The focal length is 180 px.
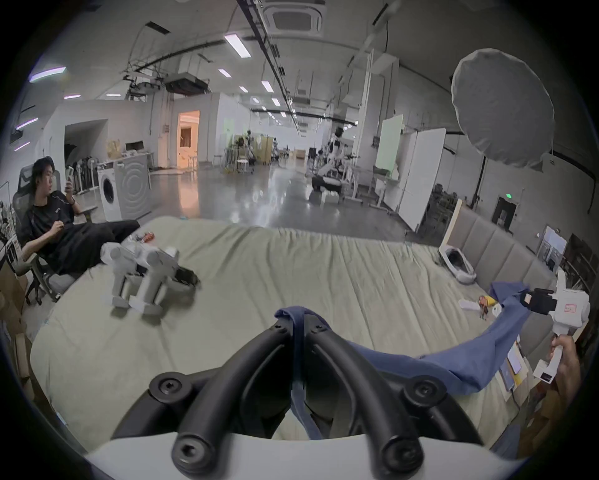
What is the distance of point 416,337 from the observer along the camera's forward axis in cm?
41.7

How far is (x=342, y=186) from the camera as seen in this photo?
3.826 metres

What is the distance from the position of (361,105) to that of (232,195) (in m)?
5.179

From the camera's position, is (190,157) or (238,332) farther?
(190,157)

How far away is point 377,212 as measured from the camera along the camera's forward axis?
336.6 centimetres

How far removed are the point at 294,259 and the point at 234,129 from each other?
7.015 metres

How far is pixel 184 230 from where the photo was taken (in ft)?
2.547

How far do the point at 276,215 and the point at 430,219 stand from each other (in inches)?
143.63

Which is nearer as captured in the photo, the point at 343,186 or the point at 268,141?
the point at 343,186

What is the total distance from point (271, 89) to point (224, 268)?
24.845 feet

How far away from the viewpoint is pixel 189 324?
373 mm

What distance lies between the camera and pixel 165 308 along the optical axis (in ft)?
1.278

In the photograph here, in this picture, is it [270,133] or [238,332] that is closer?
[238,332]

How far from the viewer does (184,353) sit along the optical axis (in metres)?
0.301

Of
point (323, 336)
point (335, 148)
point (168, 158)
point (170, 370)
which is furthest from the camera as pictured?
point (168, 158)

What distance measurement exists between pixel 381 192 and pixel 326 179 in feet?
4.509

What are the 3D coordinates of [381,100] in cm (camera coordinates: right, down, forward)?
(262.9, -447.7, 410.2)

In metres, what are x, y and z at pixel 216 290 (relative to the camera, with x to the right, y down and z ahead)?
(-0.256, 0.153, 0.498)

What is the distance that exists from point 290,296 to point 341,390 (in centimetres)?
49.4

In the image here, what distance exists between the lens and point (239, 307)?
0.461 m

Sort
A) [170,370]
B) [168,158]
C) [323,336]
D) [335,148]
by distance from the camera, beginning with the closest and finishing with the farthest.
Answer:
[323,336] → [170,370] → [335,148] → [168,158]

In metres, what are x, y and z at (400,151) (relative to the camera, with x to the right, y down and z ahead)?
(2.238, -1.971, 3.190)

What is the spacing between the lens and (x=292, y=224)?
235.5 cm
